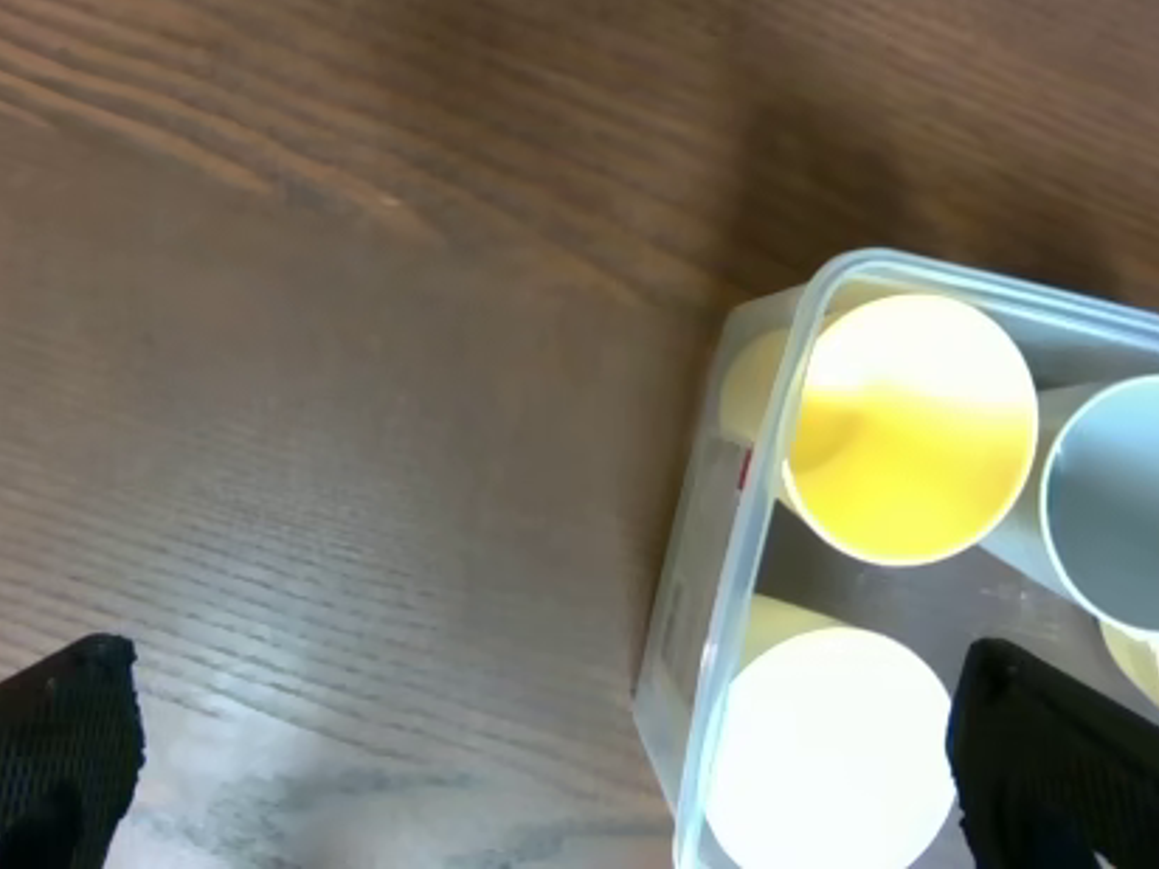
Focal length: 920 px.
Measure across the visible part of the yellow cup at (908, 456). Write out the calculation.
True size ~ 7.9 cm
Endpoints: (884, 562), (944, 299)
Size in the image = sqrt((944 - 884)**2 + (562 - 299)**2) = 270 px
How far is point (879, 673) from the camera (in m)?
0.255
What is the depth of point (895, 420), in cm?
31.7
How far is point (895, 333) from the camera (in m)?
0.256
